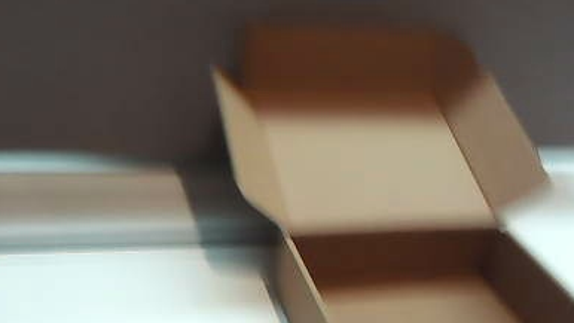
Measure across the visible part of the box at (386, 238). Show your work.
Actual size: about 26.2 cm
Edges: (277, 285), (543, 171)
Size in pixels = sqrt((543 - 277)^2 + (285 - 171)^2) = 289 px
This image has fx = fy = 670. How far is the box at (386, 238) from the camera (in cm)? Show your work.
Distance = focal length * actual size / size in pixels = 670 * 26.2 / 289 = 60.7 cm
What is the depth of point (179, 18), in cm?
62.3
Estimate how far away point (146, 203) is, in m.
0.666
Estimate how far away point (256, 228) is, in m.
0.653
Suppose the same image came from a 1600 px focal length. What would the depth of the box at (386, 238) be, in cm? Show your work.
Distance = focal length * actual size / size in pixels = 1600 * 26.2 / 289 = 145.1 cm
